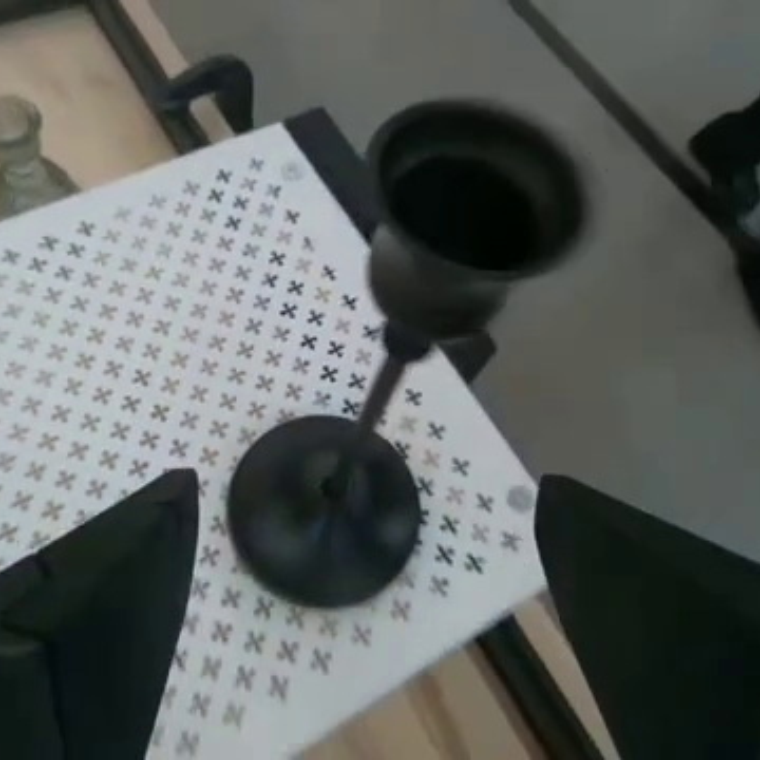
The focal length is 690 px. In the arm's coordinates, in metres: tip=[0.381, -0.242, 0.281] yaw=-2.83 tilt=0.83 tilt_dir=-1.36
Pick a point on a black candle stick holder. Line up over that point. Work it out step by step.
Black candle stick holder: pixel (480, 188)
Where the gripper would land: (290, 622)
Error right in the image ≈ 0.010 m
Error up in the image ≈ 0.039 m
Image right, in the arm's axes = (cos(yaw), sin(yaw)) = (cos(-2.83), sin(-2.83)) = (-0.952, -0.307)
Image up, in the arm's axes = (-sin(yaw), cos(yaw)) = (0.307, -0.952)
Move = error right × image right + error up × image up = 0.010 × (-0.952, -0.307) + 0.039 × (0.307, -0.952) = (0.002, -0.040) m
Goal = tip + move = (0.381, -0.242) + (0.002, -0.040) = (0.383, -0.282) m
Length of the move = √(0.002² + (-0.040)²) = 0.040 m
Lined up before moving (within 0.02 m)? 0.040 ≥ 0.02, so no
